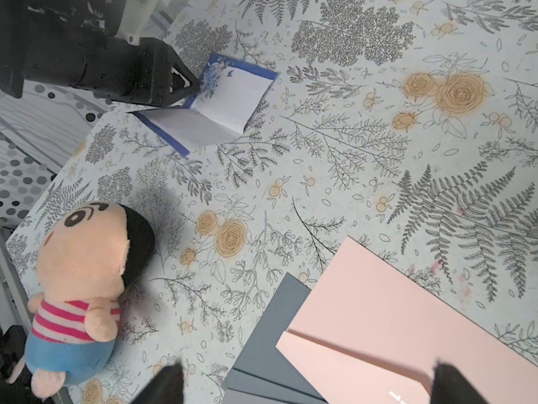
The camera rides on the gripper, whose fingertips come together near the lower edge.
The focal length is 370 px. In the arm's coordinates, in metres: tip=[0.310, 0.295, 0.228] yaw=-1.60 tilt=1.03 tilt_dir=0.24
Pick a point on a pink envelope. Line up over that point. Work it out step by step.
Pink envelope: pixel (372, 332)
Going straight down, the gripper lands at: (426, 393)
Offset right in the image: about -0.035 m
Offset up in the image: about 0.040 m
Image right, in the arm's axes = (cos(yaw), sin(yaw)) = (cos(-1.60), sin(-1.60)) = (-0.029, -1.000)
Image up, in the arm's axes = (-sin(yaw), cos(yaw)) = (1.000, -0.029)
Move = offset right * image right + offset up * image up = -0.035 * (-0.029, -1.000) + 0.040 * (1.000, -0.029) = (0.041, 0.034) m
New position = tip + move = (0.310, 0.295) + (0.041, 0.034) = (0.351, 0.329) m
Length of the move = sqrt(0.041^2 + 0.034^2) = 0.053 m
Lined up already (within 0.02 m)? 0.053 >= 0.02, so no
